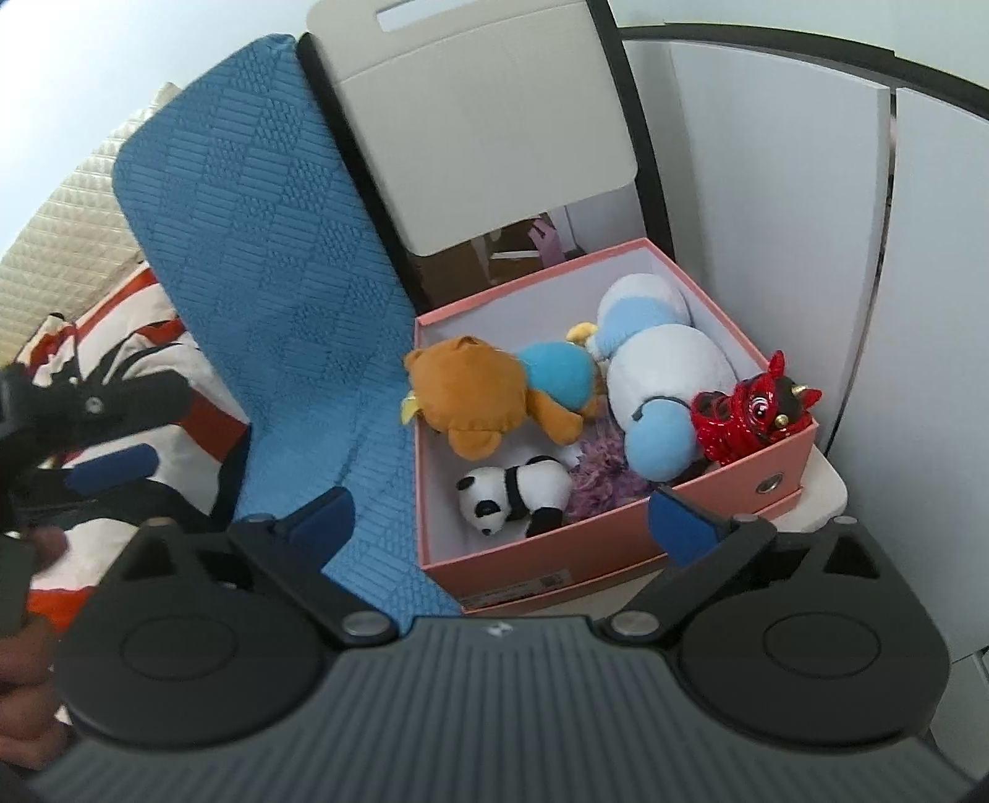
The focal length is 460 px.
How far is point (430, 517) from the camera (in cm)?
35.7
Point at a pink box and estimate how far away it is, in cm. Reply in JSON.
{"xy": [593, 550], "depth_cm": 30.8}
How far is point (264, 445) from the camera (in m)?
0.671
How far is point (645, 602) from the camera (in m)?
0.063
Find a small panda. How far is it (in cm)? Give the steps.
Location: (516, 491)
Edge pixels: (459, 511), (571, 489)
Apparent size = √((571 - 459)² + (511 - 489)²) = 114 px
Actual size ≈ 10.3 cm
Depth = focal length · actual size / apparent size = 460 · 10.3 / 114 = 41.6 cm
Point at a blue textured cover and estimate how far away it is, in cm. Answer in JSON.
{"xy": [277, 277], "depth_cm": 53.8}
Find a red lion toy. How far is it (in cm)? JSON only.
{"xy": [750, 407], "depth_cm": 28.1}
